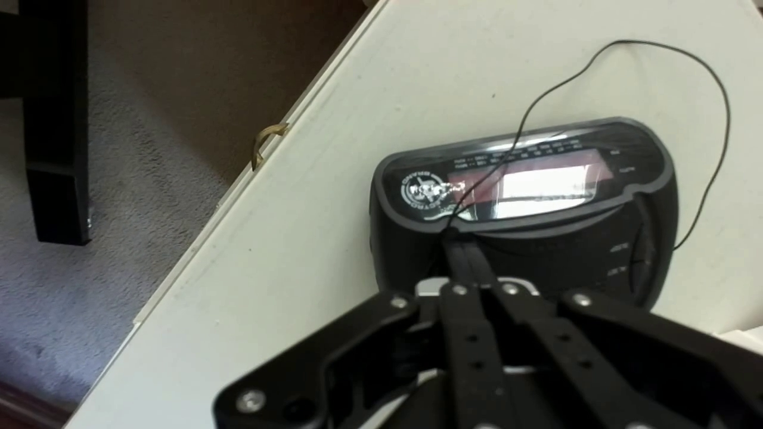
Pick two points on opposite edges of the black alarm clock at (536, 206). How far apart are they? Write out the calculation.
Physical size ≈ 13.6 cm
Edge pixels: (371, 196), (677, 215)
Size in pixels = √((677 - 371)² + (215 - 196)²) = 307 px
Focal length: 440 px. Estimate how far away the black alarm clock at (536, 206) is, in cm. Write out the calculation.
Depth = focal length × physical size / size in pixels = 440 × 13.6 / 307 = 19.5 cm
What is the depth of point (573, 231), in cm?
17.8
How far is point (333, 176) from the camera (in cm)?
20.2
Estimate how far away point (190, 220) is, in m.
0.867
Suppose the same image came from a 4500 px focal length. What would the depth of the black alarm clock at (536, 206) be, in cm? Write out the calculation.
Depth = focal length × physical size / size in pixels = 4500 × 13.6 / 307 = 199.3 cm
